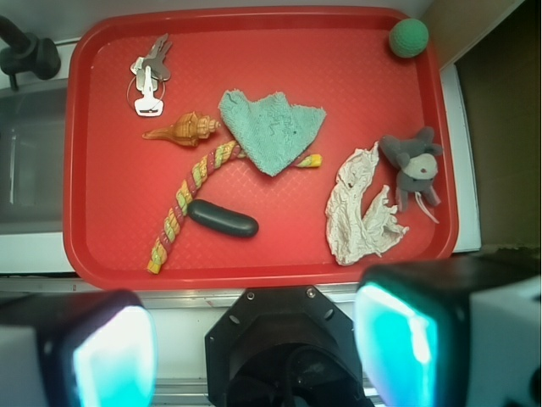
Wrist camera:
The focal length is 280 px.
The depth of the surface at (196,231) is 31.0 cm.
The picture puts the surface at (91,217) at a depth of 31.3 cm.
Measured in 3D, the distance from the surface at (196,231) to the surface at (105,147) is 14.7 cm.
The distance between the lens and the surface at (258,44) is 32.6 cm.
The range from the camera to the surface at (230,263) is 30.9 cm.
Going straight from the surface at (91,217) to the surface at (235,201) covers 16.6 cm.
